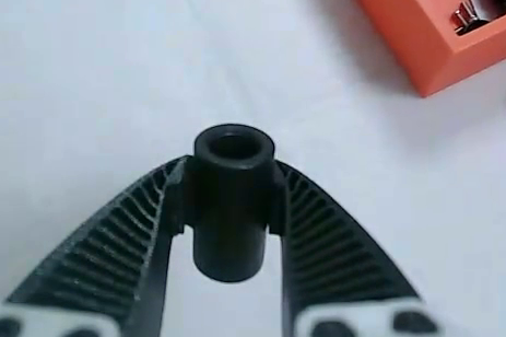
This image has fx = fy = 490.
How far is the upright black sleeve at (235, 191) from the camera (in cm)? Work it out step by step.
Physical size ≈ 4.3 cm
Edge pixels: (235, 124), (235, 281)
Apparent size = 281 - 124 = 157 px
Distance = focal length * physical size / apparent size = 490 * 4.3 / 157 = 13.4 cm
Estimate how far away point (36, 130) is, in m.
0.25
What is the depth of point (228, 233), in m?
0.13
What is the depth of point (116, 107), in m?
0.25
